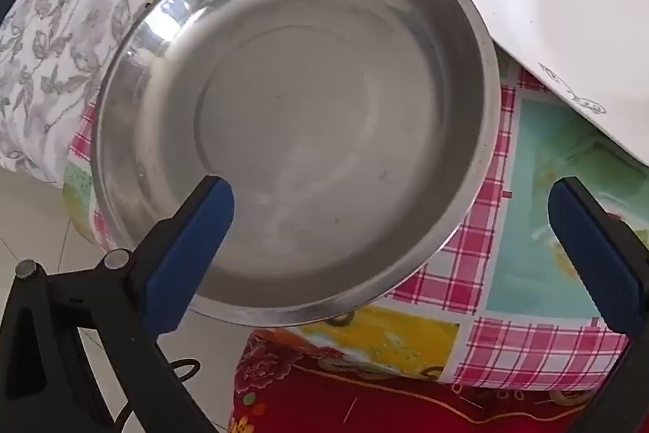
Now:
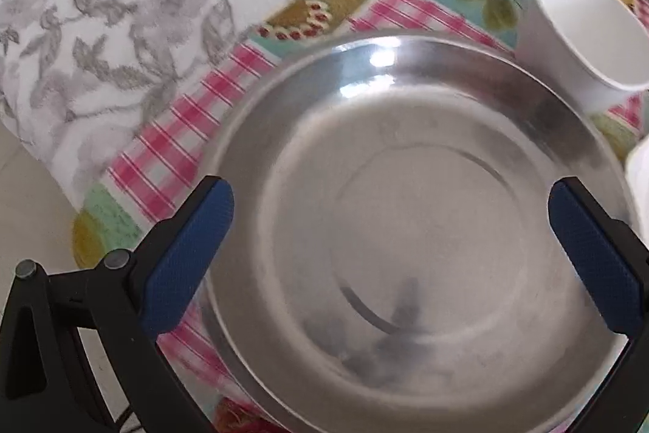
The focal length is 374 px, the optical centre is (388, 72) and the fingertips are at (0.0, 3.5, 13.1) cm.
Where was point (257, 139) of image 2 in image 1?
[132, 89]
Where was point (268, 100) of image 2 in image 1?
[125, 60]
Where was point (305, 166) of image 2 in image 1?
[174, 93]
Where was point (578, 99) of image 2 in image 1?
out of view
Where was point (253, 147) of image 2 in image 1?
[131, 96]
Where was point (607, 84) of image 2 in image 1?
out of view
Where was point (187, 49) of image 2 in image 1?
[104, 44]
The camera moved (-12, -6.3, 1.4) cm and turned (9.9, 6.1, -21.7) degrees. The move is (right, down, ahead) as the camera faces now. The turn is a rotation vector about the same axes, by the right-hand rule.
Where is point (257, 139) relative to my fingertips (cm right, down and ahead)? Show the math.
Same point in image 1: (132, 89)
Lens distortion: too large to triangulate
Estimated depth ≈ 17.6 cm
Right of the camera ≈ -6.5 cm
Down from the camera ≈ 3.3 cm
From the fingertips = (right, down, depth) - fingertips = (-6.5, 3.3, 17.6) - (0.0, 3.5, 13.1) = (-6.5, -0.2, 4.5) cm
If I closed now, would that point be between the fingertips? no
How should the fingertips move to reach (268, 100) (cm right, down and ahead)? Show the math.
Same point in image 1: (125, 60)
Lens distortion: too large to triangulate
Estimated depth ≈ 18.1 cm
Right of the camera ≈ -6.1 cm
Down from the camera ≈ 1.4 cm
From the fingertips = (right, down, depth) - fingertips = (-6.1, 1.4, 18.1) - (0.0, 3.5, 13.1) = (-6.1, -2.1, 5.0) cm
If I closed now, would that point be between the fingertips? no
